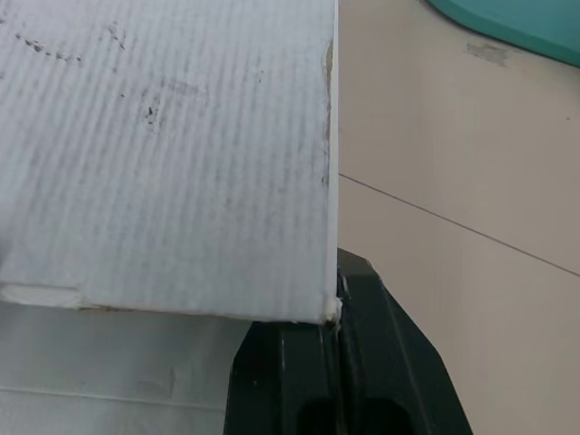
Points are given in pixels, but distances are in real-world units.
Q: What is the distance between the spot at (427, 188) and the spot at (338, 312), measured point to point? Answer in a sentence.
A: Between the spot at (427, 188) and the spot at (338, 312), the distance is 15.9 centimeters.
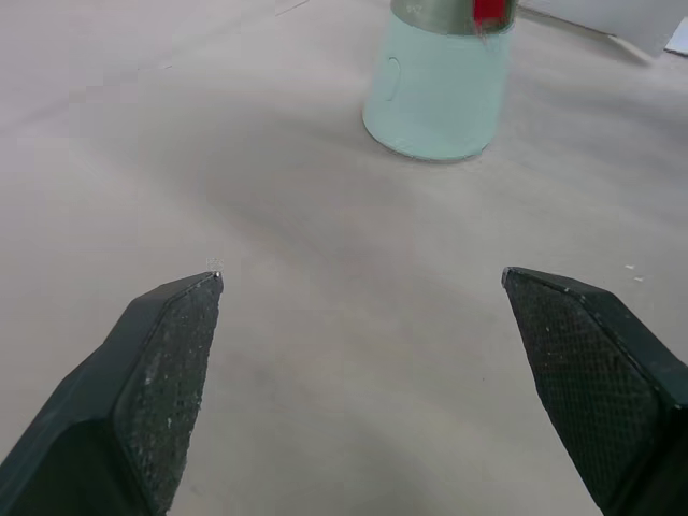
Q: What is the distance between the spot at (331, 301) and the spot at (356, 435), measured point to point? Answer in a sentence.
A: Between the spot at (331, 301) and the spot at (356, 435), the distance is 5.4 centimeters.
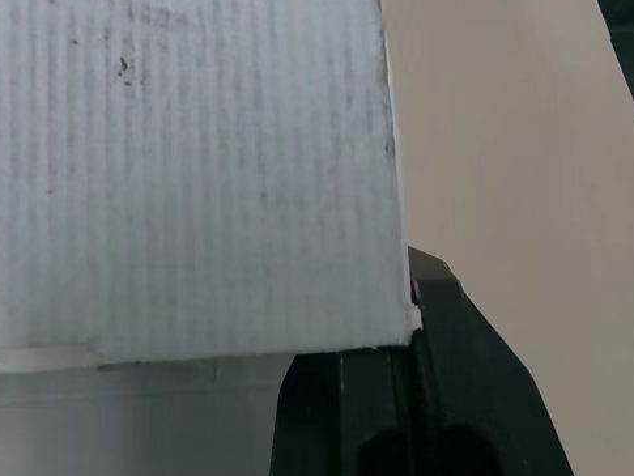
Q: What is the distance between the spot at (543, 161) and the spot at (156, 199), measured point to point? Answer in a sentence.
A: Between the spot at (543, 161) and the spot at (156, 199), the distance is 12.5 centimeters.
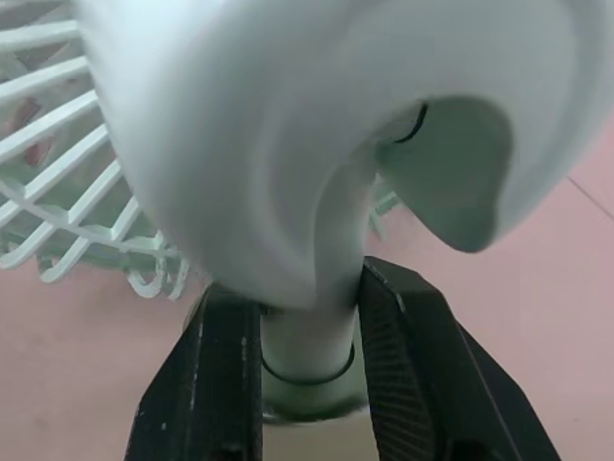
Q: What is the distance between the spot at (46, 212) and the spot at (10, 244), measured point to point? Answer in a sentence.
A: Between the spot at (46, 212) and the spot at (10, 244), the distance is 0.8 centimeters.
